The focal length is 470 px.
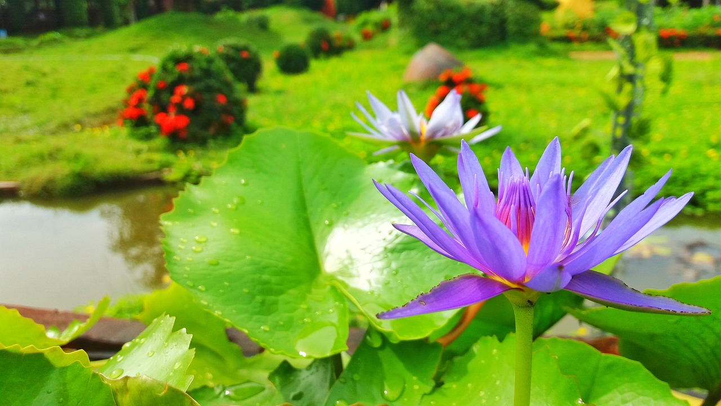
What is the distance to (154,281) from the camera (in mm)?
1710

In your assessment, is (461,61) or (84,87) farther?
(461,61)

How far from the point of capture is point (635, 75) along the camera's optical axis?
105 cm

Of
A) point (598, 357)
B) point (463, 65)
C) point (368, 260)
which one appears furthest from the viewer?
point (463, 65)

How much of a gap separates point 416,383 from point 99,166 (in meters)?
2.41

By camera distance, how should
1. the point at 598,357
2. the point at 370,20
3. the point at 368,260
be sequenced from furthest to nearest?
the point at 370,20
the point at 368,260
the point at 598,357

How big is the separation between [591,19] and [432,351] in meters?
7.20

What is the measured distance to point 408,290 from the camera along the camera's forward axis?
375 mm

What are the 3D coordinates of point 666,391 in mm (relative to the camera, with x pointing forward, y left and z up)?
(301, -196, -120)

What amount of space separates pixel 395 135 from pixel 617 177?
1.06 ft

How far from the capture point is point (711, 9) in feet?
15.6

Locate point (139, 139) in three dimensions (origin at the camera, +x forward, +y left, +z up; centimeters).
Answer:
(309, 146, 42)

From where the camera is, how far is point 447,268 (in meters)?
0.37

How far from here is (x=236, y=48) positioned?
15.1ft

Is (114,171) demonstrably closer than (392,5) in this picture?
Yes

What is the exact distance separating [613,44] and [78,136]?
260 cm

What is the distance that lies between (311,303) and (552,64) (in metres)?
5.64

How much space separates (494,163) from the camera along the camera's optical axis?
2.42 meters

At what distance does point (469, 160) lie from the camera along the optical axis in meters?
0.23

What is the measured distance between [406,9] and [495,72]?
7.42ft

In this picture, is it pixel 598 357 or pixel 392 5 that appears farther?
pixel 392 5

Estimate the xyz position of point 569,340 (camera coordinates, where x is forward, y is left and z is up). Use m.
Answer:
(0.34, -0.15, -0.10)

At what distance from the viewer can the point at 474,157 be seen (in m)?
0.23
